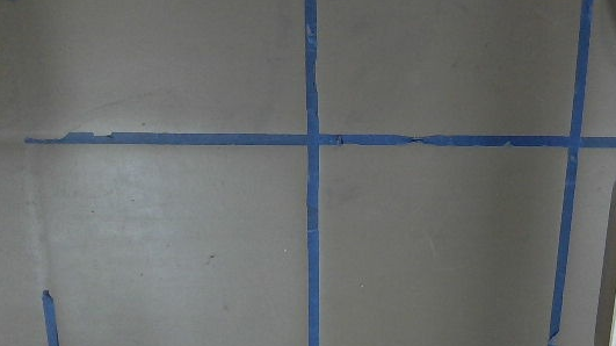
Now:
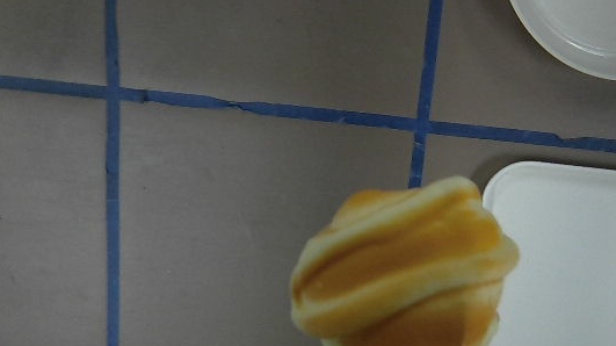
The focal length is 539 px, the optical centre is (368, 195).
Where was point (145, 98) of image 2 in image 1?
[341, 141]
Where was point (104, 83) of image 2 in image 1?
[306, 131]
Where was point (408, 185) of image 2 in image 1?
[564, 191]
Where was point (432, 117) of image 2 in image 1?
[583, 134]
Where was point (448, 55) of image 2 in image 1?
[595, 81]
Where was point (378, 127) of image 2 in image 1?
[538, 146]
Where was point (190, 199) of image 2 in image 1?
[380, 222]
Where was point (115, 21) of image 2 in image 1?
[314, 79]
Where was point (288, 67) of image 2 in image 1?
[462, 104]
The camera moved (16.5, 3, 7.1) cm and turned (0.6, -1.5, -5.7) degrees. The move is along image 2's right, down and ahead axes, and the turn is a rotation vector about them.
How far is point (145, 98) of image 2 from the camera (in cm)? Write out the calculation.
In image 1: (341, 141)
Lens distortion: small
With the camera's turn undone = (341, 141) rotated by (-0.6, 1.5, 5.7) degrees = (360, 145)
Disparity in x = 360 − 145 = 215 px
Pixels from centre = 360 − 368 = -8 px
Depth = (focal length × move right − pixels from centre × move ahead) ÷ disparity = (539 × 16.5 − (-8) × 7.1) ÷ 215 = (8893.5 − (-56.8)) ÷ 215 = 8950.3 ÷ 215 = 41.6 cm
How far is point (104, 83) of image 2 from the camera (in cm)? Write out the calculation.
In image 1: (306, 131)
Lens distortion: small
With the camera's turn undone = (306, 131) rotated by (-0.6, 1.5, 5.7) degrees = (327, 132)
Disparity in x = 327 − 104 = 223 px
Pixels from centre = 327 − 368 = -41 px
Depth = (focal length × move right − pixels from centre × move ahead) ÷ disparity = (539 × 16.5 − (-41) × 7.1) ÷ 223 = (8893.5 − (-291.1)) ÷ 223 = 9184.6 ÷ 223 = 41.2 cm
